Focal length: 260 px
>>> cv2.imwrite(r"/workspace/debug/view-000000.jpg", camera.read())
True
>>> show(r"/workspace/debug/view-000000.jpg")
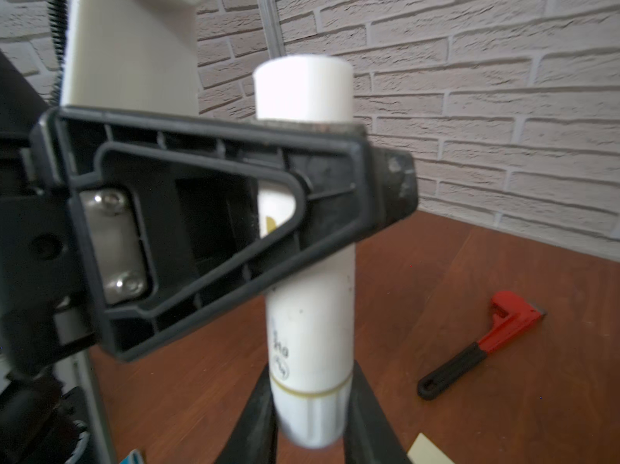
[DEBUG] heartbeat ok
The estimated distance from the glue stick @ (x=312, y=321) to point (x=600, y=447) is 420 mm.
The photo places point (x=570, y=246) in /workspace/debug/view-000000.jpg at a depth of 508 mm.
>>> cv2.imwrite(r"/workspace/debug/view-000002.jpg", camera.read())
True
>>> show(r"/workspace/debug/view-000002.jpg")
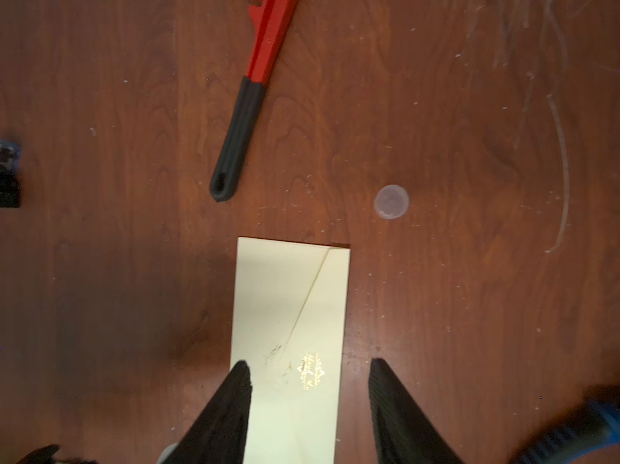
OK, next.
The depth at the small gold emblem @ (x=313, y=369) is 247 mm.
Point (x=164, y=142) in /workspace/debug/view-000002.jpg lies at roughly 275 mm from the camera.
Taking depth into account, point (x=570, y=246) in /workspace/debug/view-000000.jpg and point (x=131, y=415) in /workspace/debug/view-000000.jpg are 818 mm apart.
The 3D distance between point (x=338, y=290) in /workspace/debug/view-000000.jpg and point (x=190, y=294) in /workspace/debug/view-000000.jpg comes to 35 mm.
